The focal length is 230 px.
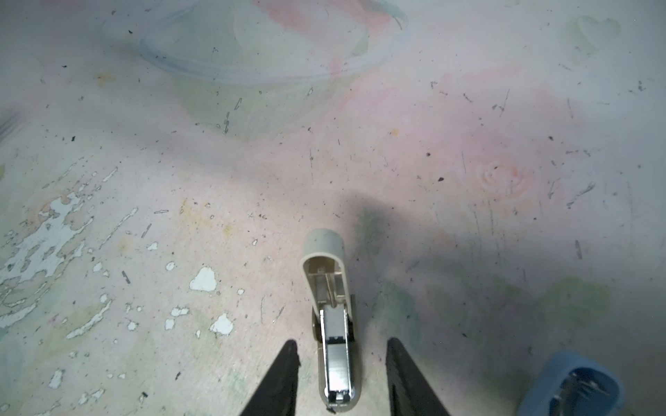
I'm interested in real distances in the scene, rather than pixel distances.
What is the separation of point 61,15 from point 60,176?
194 millimetres

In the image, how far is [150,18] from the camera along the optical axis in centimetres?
25.4

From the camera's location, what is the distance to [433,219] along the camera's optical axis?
179mm

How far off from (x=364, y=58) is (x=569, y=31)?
18.2 centimetres

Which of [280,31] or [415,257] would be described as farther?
[280,31]

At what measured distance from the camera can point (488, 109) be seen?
0.197m

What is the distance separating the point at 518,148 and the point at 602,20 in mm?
146

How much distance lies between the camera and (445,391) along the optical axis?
152mm

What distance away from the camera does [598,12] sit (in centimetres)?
21.1

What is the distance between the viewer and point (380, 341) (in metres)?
0.162

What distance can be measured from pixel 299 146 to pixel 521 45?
21.5cm

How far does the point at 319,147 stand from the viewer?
0.201 metres

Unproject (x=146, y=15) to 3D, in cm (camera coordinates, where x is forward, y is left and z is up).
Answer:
(25.6, 20.8, 20.7)

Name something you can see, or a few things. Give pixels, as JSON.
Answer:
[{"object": "beige stapler", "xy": [326, 274]}, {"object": "shiny metal channel", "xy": [337, 359]}]

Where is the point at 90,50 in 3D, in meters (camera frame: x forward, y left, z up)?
(0.250, 0.263, 0.167)

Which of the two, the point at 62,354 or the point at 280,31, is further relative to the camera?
the point at 280,31

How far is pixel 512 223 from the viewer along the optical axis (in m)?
0.173

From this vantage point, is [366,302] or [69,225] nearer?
[366,302]
